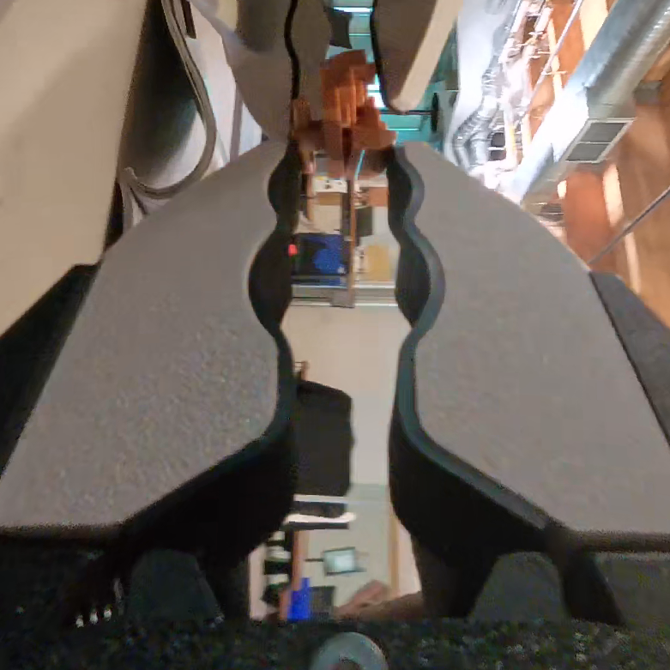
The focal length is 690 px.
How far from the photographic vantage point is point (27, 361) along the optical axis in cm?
8.2

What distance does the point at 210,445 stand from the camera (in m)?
0.074

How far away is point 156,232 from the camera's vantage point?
3.93 inches

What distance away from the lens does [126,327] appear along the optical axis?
0.282ft
